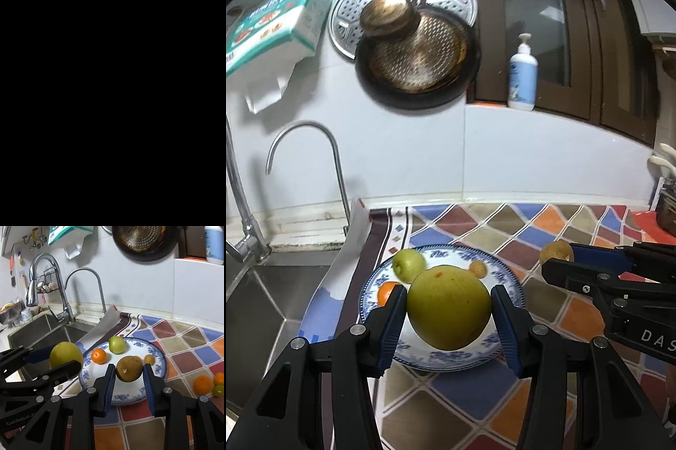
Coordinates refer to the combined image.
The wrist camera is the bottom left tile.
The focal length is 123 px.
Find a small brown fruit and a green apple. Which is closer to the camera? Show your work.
Small brown fruit: at (129, 368), depth ≈ 11.3 cm
Green apple: at (117, 344), depth ≈ 32.2 cm
Depths: 11.3 < 32.2
Closer: small brown fruit
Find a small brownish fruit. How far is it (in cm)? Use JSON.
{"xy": [149, 359], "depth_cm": 28.9}
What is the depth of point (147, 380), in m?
0.10
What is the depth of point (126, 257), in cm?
37.4
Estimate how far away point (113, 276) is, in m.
0.45
